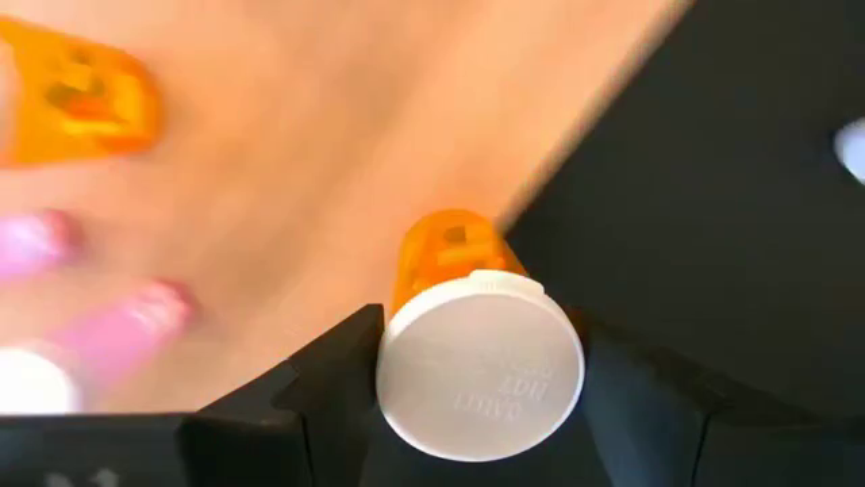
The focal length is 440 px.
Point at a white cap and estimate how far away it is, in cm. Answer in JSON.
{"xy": [479, 380], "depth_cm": 8.8}
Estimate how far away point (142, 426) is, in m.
0.035
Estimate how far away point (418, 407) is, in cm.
8.9
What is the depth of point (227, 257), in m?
0.174
